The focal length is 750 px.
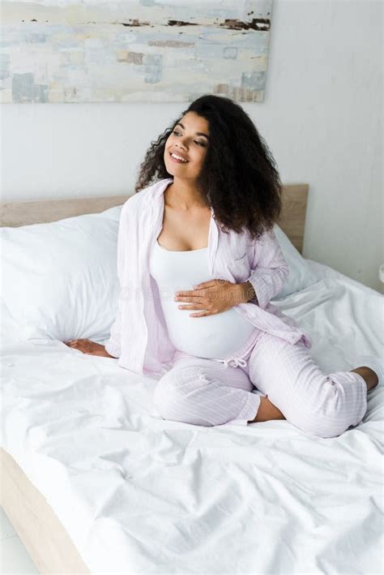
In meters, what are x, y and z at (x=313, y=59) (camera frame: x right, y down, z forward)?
(0.48, -0.90, 2.95)

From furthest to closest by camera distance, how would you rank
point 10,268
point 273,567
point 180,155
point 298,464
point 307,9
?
point 307,9, point 10,268, point 180,155, point 298,464, point 273,567

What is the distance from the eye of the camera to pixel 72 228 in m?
2.34

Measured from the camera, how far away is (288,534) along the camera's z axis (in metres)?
1.34

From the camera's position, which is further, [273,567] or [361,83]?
[361,83]

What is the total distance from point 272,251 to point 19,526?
95 centimetres

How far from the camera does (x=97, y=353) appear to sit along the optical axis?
2102 mm

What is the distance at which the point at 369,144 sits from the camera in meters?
3.23

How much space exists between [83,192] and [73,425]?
1.11 metres

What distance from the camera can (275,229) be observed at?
2768 mm

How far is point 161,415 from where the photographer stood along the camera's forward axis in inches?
70.6

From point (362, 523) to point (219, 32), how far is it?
6.10 feet

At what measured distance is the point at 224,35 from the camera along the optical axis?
266 cm

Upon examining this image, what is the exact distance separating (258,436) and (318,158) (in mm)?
1687

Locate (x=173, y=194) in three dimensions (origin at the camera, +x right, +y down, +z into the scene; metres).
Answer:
(-0.05, -0.25, 2.01)

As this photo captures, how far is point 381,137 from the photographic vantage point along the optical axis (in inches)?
127

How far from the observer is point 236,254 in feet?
6.37

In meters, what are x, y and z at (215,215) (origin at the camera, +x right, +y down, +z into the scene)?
(0.06, -0.19, 1.93)

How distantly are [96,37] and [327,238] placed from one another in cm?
138

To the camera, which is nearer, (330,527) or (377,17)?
(330,527)

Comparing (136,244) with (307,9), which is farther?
(307,9)

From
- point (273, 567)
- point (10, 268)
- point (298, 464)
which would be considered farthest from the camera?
point (10, 268)

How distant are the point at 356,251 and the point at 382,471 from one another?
1932mm
